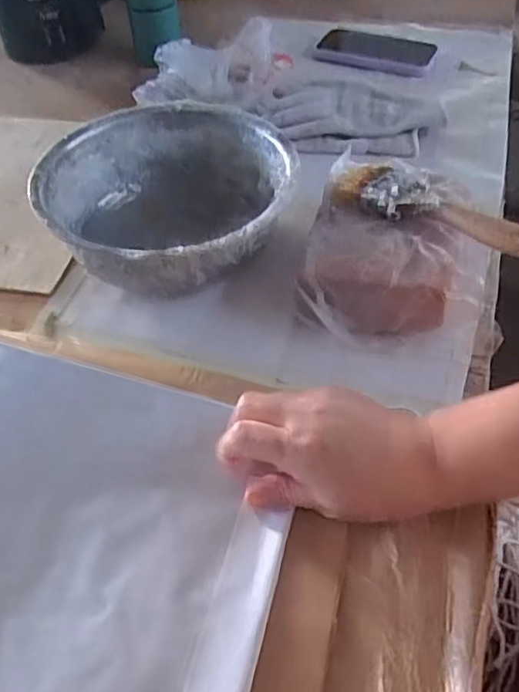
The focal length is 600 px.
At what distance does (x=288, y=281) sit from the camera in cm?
49.9

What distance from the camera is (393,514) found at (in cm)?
34.2

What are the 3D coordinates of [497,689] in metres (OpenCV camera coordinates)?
(0.153, 0.223, 0.402)

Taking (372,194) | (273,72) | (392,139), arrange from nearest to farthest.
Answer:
(372,194)
(392,139)
(273,72)

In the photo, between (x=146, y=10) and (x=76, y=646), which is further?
(x=146, y=10)

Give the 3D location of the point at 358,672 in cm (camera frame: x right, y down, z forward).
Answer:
(5.0, 16.7, 31.2)

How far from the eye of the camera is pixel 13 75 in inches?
31.45

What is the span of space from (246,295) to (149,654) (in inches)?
10.91

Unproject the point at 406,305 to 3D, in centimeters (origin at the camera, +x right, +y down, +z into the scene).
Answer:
(10.4, -2.9, 43.4)

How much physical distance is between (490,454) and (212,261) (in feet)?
0.772

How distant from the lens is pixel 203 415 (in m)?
0.408

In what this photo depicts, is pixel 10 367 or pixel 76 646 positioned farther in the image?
pixel 10 367

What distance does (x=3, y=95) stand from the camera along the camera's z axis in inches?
29.95

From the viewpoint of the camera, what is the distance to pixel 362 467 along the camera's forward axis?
0.337 metres

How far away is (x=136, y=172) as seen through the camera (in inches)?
23.15

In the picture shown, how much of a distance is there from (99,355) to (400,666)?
290mm

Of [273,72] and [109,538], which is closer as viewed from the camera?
[109,538]

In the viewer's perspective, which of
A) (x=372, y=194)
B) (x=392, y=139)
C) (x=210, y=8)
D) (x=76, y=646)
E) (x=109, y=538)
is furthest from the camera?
(x=210, y=8)

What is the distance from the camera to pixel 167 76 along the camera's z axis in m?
0.712

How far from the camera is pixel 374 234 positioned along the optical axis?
0.458m

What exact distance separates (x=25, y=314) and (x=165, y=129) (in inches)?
9.06

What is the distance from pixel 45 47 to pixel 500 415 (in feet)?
2.684

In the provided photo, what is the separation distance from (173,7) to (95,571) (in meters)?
0.738
